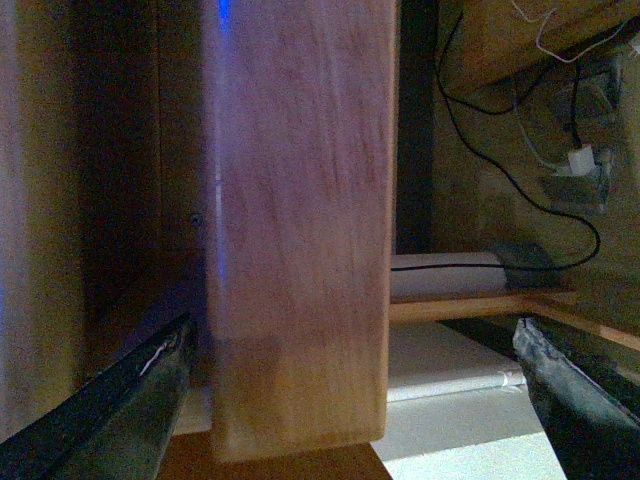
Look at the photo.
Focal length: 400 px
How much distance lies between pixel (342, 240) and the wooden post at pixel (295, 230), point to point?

1.1 cm

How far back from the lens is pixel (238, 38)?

8.1 cm

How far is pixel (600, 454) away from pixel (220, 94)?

10.2 cm

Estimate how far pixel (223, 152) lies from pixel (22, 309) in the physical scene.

5.2 cm

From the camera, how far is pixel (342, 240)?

8.9 cm

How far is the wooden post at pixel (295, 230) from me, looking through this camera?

8.7 cm

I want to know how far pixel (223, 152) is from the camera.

8.3 cm

